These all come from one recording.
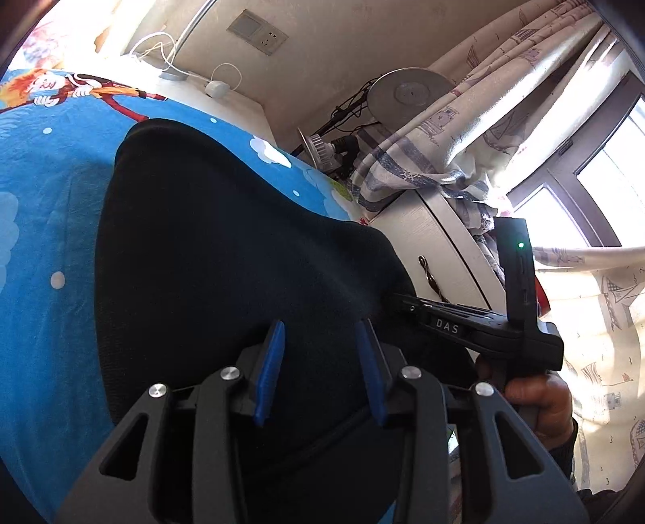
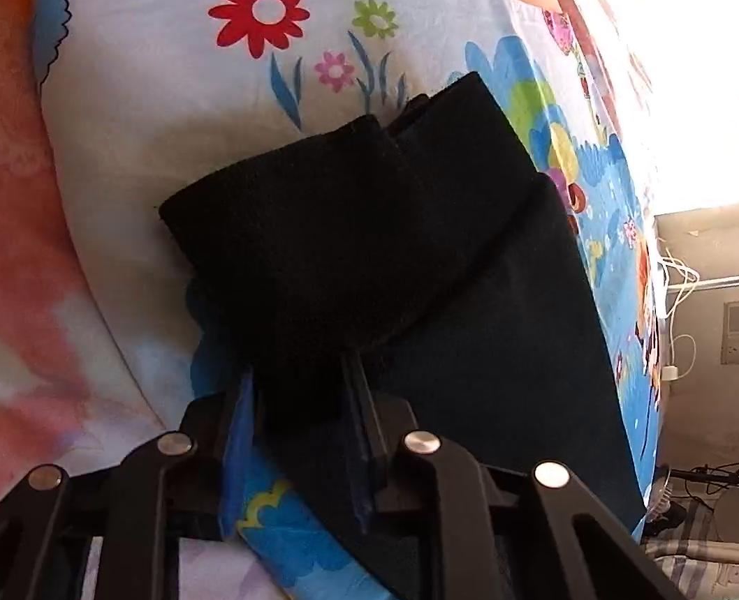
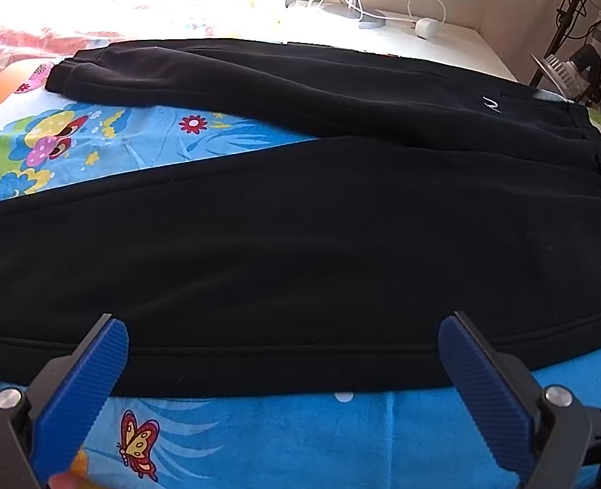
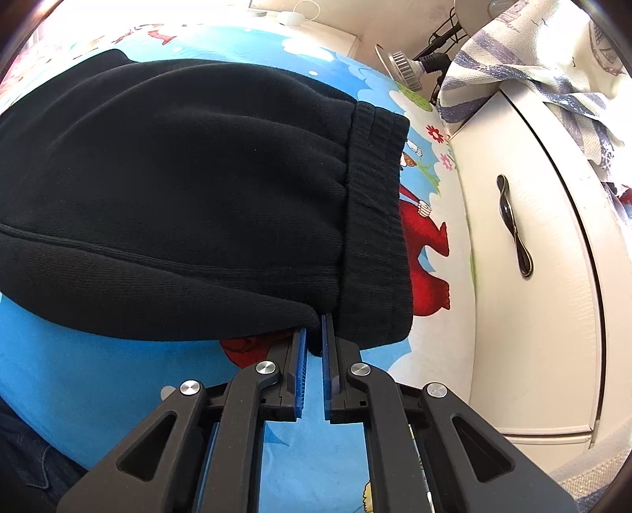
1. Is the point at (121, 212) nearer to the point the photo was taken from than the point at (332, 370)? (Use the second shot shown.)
yes
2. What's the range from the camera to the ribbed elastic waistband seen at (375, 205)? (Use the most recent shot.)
about 0.149 m
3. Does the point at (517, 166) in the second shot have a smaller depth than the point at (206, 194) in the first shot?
no
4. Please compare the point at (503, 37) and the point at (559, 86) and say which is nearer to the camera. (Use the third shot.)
the point at (559, 86)
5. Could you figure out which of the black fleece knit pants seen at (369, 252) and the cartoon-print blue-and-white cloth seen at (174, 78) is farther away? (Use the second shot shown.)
the black fleece knit pants
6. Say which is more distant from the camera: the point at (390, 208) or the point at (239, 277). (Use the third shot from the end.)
the point at (390, 208)
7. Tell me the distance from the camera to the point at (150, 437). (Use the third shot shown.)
about 0.206 m
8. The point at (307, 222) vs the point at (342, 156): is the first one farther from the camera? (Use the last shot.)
no
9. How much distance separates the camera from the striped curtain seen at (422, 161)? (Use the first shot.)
about 0.468 m
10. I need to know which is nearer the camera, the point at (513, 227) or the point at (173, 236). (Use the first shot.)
the point at (173, 236)
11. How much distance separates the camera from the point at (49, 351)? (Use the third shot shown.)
about 0.224 m
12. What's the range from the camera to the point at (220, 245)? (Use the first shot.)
about 0.145 m
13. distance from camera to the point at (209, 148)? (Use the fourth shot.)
about 0.115 m
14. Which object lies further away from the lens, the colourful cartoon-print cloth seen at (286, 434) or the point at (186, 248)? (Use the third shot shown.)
the point at (186, 248)
